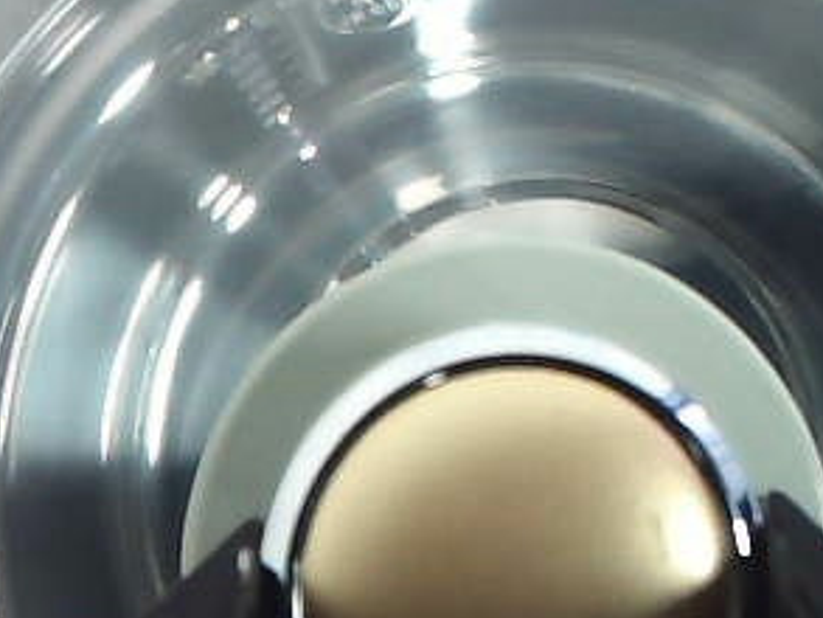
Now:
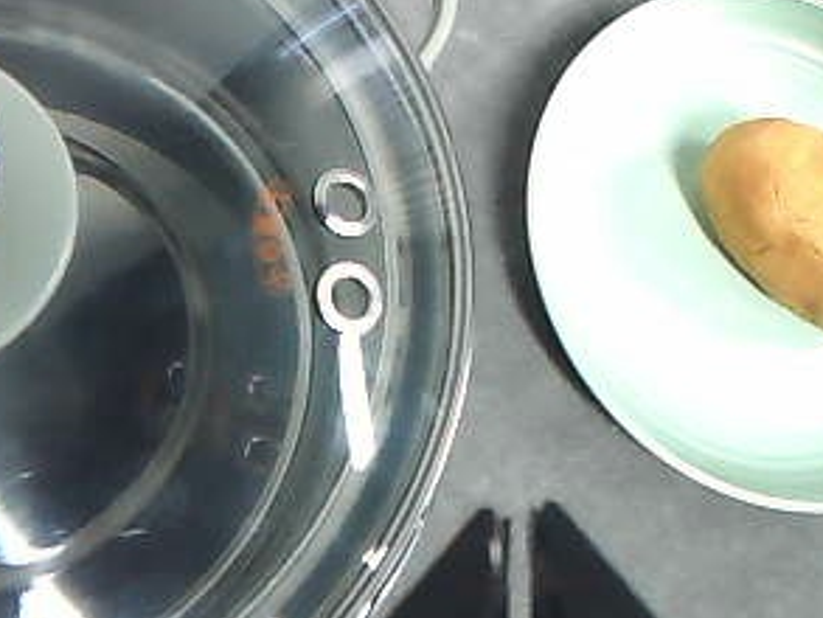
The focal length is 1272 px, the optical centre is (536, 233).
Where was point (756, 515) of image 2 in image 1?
out of view
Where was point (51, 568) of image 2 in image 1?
out of view
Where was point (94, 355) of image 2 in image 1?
hidden
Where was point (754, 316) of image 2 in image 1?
out of view
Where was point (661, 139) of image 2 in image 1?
out of view
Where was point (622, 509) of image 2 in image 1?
out of view
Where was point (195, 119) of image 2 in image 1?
out of view
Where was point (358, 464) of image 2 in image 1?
out of view
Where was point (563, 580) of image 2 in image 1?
on the gripper
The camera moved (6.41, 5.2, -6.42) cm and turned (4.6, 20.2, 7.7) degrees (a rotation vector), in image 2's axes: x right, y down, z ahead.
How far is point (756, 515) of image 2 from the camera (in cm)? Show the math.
In image 1: out of view, so can't triangulate
Depth by eye ≈ 46.4 cm
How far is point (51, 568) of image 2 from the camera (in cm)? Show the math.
In image 1: out of view, so can't triangulate
Depth by eye ≈ 35.3 cm
